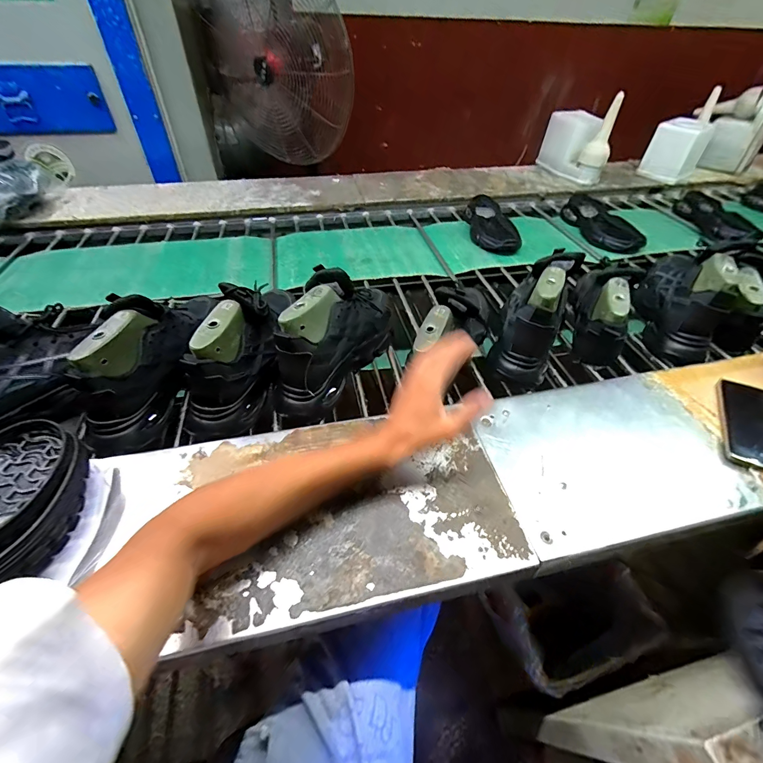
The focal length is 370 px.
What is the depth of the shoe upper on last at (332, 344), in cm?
59.8
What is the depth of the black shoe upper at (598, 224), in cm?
110.0
